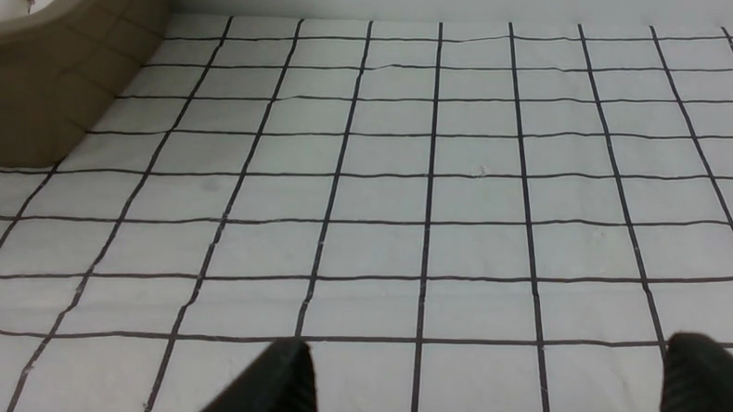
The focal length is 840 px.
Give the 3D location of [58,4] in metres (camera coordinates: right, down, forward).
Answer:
(-0.140, -0.093, 0.405)

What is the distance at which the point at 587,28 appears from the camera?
565 millimetres

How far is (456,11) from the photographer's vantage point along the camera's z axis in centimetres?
58.1

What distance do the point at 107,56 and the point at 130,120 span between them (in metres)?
0.04

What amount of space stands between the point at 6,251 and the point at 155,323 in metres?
0.09

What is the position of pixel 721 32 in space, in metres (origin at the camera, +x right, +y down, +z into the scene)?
(0.242, -0.119, 0.551)

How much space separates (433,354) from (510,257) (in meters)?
0.07

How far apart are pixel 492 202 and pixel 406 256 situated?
2.27 inches

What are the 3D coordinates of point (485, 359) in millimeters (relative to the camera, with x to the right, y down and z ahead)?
(47, 60, 329)

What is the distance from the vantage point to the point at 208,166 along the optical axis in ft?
1.49

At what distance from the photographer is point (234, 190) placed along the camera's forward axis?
435mm

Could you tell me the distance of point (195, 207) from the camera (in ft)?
1.39

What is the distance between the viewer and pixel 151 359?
1.127ft

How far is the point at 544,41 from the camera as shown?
1.811 ft

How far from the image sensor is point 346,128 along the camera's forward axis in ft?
1.57

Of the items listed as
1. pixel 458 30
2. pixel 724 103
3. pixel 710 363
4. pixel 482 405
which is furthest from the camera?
pixel 458 30

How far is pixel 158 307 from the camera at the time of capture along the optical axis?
0.37 meters

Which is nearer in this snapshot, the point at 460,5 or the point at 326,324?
the point at 326,324

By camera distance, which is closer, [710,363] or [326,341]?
[710,363]

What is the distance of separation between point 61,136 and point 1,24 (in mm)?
76

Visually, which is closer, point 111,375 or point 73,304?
point 111,375

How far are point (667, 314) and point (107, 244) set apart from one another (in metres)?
0.25

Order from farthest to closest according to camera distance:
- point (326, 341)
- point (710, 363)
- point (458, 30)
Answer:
point (458, 30)
point (326, 341)
point (710, 363)
